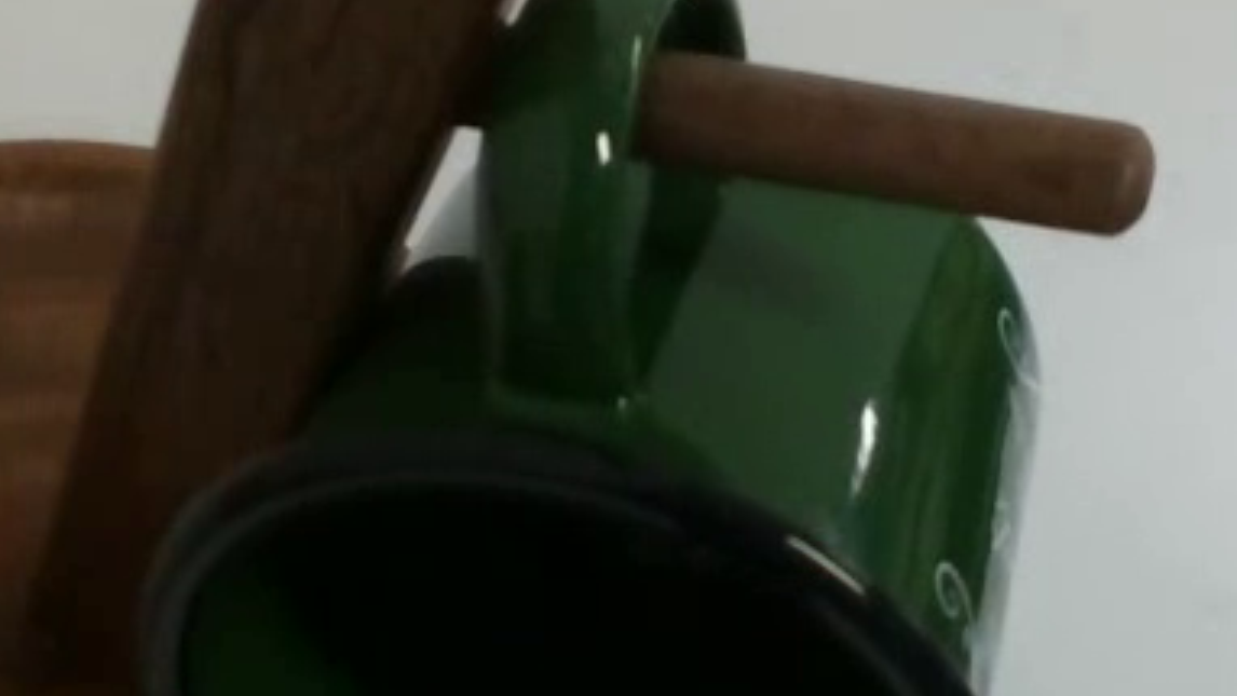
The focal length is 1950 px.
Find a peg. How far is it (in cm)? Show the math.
Position in the image: (911, 147)
Edge pixels: (652, 108), (1151, 185)
Size in the image = sqrt((1151 - 652)**2 + (185 - 108)**2) = 505 px
Physical size ~ 4.4 cm
Distance = focal length * physical size / size in the image = 1950 * 4.4 / 505 = 17.0 cm
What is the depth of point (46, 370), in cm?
29.0
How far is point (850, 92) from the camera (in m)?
0.172
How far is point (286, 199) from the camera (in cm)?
19.5
